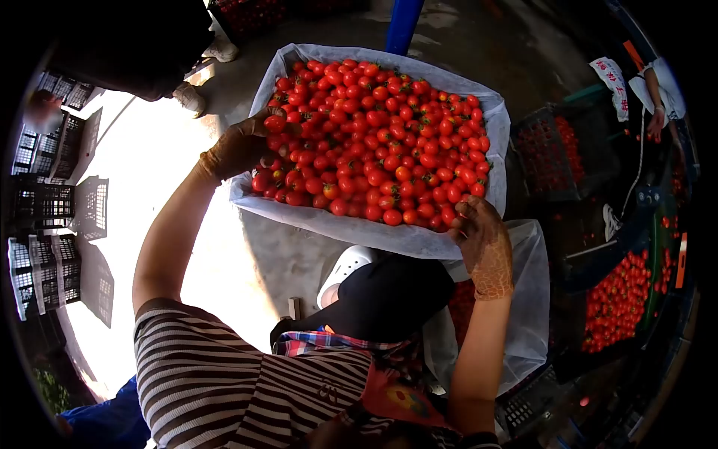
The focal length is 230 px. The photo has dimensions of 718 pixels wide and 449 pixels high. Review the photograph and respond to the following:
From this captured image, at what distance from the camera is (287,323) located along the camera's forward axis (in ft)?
1.50

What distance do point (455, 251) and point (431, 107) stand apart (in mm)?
280

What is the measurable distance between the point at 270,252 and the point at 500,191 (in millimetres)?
675

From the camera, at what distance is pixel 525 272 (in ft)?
1.63

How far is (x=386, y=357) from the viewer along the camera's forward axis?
393 millimetres

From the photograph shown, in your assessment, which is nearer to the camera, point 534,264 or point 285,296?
point 534,264

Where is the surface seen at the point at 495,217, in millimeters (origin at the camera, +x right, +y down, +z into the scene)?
(176, -20, 253)

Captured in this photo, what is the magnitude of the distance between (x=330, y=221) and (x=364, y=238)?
0.192ft

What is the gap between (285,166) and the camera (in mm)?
383

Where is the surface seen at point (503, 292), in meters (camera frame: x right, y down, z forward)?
(0.184, 0.075, 0.240)

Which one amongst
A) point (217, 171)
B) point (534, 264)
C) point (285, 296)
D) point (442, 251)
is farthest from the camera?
point (285, 296)

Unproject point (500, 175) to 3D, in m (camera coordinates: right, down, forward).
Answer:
(0.261, -0.106, 0.350)

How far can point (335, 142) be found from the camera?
39.7cm

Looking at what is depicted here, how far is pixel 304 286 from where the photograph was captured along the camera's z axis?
0.72 metres

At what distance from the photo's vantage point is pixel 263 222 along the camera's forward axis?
72.2 centimetres

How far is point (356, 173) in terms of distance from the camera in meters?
0.37

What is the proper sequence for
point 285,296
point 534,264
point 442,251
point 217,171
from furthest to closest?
point 285,296
point 534,264
point 442,251
point 217,171

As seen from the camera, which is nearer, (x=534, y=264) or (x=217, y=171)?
(x=217, y=171)

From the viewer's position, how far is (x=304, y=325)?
0.46m

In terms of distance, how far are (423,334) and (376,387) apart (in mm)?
299

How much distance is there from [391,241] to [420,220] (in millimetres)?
76

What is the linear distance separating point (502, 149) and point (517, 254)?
31.2cm
